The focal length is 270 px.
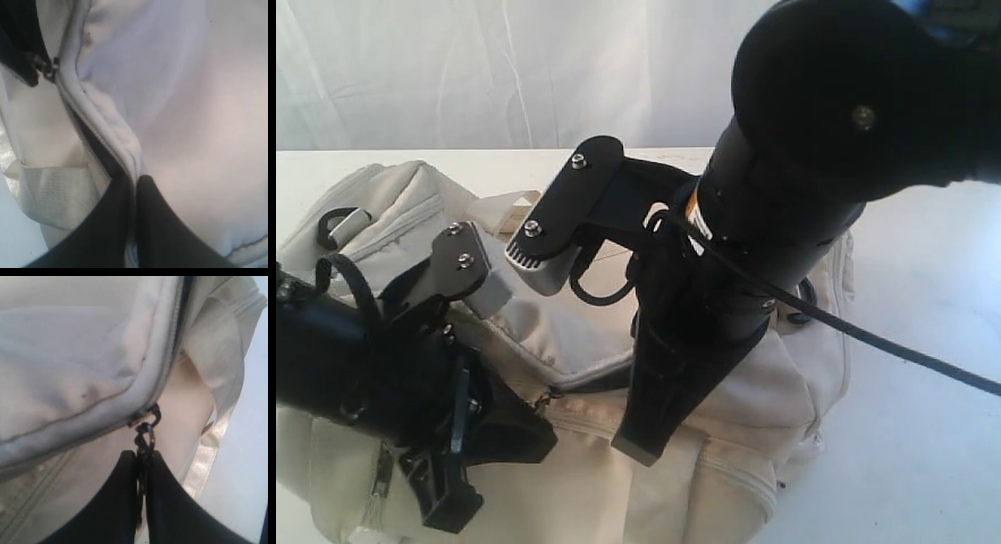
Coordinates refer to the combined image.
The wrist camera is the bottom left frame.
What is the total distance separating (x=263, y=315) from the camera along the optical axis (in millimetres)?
345

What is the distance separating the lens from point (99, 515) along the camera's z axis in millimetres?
72

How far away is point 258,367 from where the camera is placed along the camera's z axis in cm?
31.6

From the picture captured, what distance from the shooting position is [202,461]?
26.0 cm

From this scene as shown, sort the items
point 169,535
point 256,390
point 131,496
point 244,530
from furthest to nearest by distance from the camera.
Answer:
point 256,390, point 244,530, point 131,496, point 169,535

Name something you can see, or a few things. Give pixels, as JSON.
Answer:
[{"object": "grey zipper", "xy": [169, 350]}]

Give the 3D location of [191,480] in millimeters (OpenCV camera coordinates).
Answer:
(52, 64, 255)

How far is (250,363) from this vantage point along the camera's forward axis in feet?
1.034

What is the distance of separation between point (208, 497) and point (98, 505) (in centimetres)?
20.0

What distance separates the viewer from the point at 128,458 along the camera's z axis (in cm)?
10.7

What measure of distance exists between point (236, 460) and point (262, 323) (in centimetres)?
18.2

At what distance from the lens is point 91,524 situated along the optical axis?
68 millimetres

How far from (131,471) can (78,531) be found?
0.119ft

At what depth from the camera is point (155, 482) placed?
0.090 meters

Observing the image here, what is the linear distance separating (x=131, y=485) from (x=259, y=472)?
0.221 meters

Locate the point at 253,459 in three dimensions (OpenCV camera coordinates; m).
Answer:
(0.117, 0.049, 0.275)

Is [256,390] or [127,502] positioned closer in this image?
[127,502]

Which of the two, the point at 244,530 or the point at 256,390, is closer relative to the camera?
the point at 244,530
